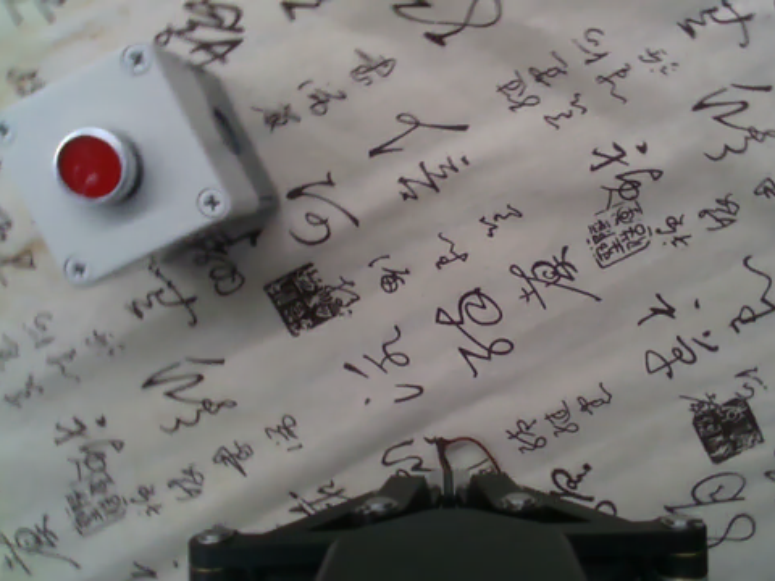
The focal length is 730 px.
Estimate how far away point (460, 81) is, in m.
0.357
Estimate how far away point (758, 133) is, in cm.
36.2
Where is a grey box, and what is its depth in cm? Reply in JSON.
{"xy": [125, 162], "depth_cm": 27.2}
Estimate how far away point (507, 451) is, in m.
0.387
